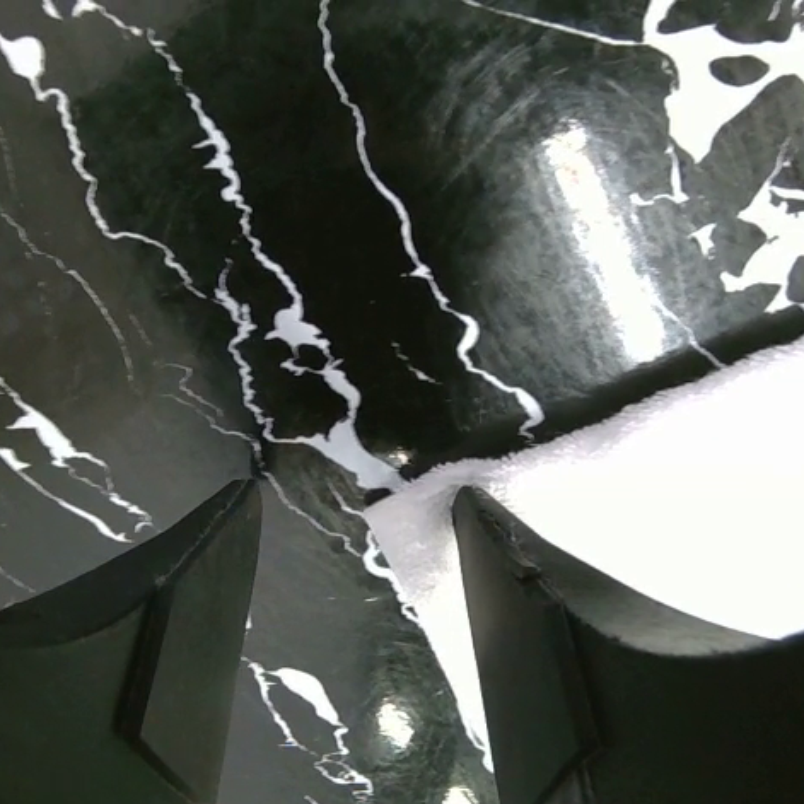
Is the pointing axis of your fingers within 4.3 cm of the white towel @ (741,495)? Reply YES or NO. NO
